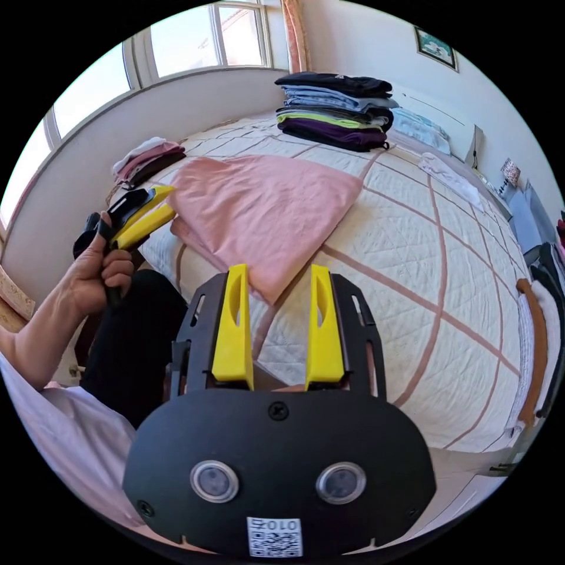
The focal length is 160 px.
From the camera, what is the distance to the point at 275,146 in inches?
15.01

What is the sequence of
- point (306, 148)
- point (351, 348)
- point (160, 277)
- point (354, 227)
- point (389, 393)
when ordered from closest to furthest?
1. point (351, 348)
2. point (389, 393)
3. point (354, 227)
4. point (160, 277)
5. point (306, 148)

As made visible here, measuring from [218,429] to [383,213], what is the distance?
1.004 feet

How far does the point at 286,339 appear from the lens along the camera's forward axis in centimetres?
17.2

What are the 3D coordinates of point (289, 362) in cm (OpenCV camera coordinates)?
(0.8, 8.4, 17.8)

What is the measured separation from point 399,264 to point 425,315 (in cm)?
7.0

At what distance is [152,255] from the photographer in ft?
0.900

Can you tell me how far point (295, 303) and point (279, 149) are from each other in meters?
0.451

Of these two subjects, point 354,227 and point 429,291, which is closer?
point 429,291

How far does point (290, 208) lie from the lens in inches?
7.98

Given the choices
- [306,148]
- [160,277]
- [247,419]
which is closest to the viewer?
[247,419]

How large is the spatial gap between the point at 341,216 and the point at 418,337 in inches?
6.90

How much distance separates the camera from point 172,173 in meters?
0.367

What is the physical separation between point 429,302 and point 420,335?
44 millimetres

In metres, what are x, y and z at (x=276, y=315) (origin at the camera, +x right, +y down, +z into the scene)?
(-0.006, 0.029, 0.175)

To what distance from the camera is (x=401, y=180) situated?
0.283 meters

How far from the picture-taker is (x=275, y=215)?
19.8 cm

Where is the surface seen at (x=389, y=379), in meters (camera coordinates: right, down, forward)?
(0.106, 0.091, 0.129)

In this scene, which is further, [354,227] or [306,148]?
[306,148]

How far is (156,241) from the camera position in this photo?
0.854 ft

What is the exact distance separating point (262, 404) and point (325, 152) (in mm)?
527

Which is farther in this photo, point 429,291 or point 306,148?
point 306,148

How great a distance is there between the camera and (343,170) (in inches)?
11.45
